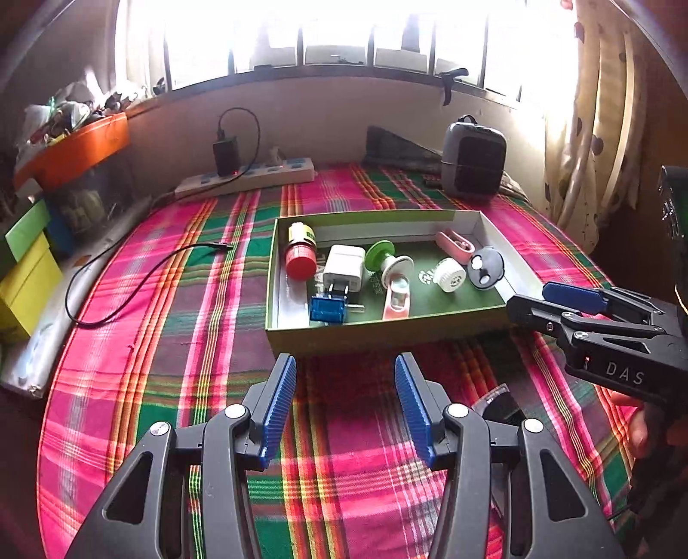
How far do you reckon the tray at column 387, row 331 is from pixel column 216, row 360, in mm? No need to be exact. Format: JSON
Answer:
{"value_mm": 130}
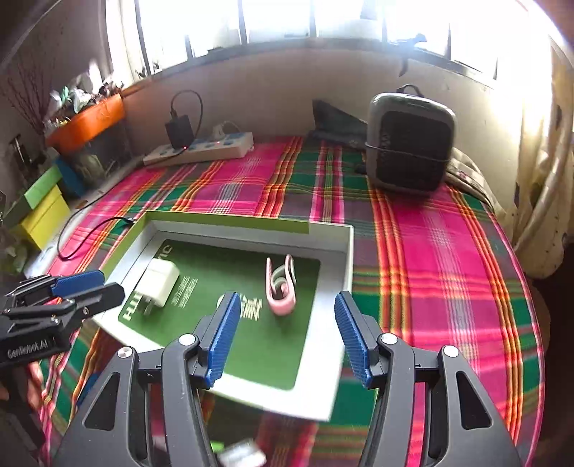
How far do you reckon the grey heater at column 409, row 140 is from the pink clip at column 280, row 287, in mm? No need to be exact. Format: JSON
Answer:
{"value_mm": 225}
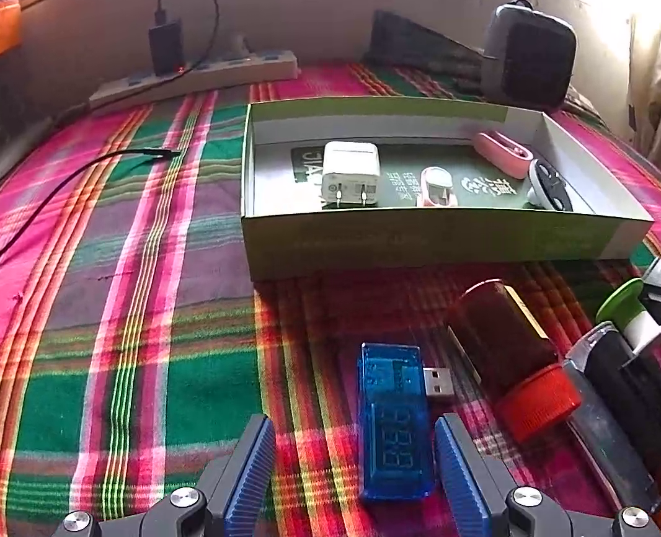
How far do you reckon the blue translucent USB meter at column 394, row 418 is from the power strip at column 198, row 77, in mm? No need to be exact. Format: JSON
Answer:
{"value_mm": 434}
